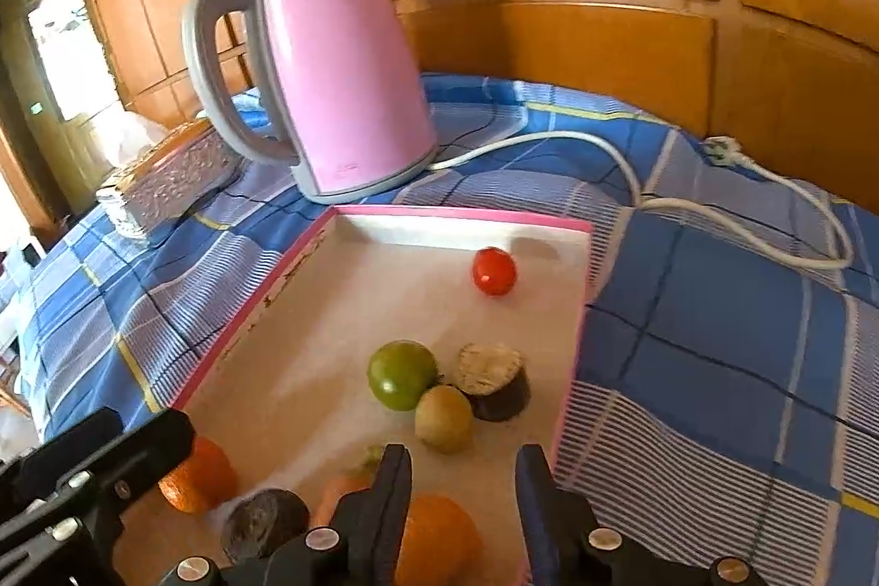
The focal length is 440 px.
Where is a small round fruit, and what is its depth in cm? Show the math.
Position in the image: (402, 368)
Edges: (378, 399), (422, 345)
Span in pixels = √((422 - 378)² + (399 - 345)²) = 70 px
Physical span ≈ 3.2 cm
Depth = focal length · physical span / span in pixels = 440 · 3.2 / 70 = 20.1 cm
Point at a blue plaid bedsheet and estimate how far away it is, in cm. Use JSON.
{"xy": [830, 428], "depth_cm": 16.8}
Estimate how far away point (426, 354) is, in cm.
19.7
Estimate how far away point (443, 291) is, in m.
0.261
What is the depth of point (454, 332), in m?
0.239
